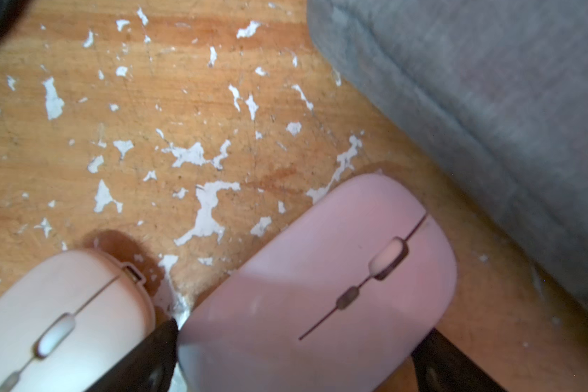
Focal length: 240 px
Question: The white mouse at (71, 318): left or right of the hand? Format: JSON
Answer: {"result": "left"}

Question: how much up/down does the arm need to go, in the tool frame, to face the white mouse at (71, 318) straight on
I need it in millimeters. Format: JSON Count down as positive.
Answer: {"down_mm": -13}

